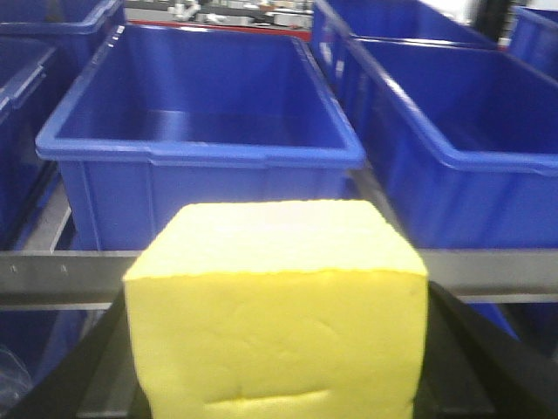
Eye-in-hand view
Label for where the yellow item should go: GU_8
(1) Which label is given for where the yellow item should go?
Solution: The label given for the yellow item is GU_8.
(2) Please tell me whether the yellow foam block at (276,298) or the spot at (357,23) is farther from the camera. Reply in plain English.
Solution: Between the yellow foam block at (276,298) and the spot at (357,23), the object deeper in the scene is the spot at (357,23).
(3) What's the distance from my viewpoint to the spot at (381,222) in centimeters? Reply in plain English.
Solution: The camera's distance to the spot at (381,222) comes out to 9.9 cm.
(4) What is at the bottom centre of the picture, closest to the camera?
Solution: A yellow block
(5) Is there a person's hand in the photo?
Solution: No, there isn't.
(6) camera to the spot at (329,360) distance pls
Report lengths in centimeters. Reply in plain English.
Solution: The camera's distance to the spot at (329,360) comes out to 8.3 cm.
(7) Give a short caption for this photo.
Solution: Yellow block held in front of blue bins
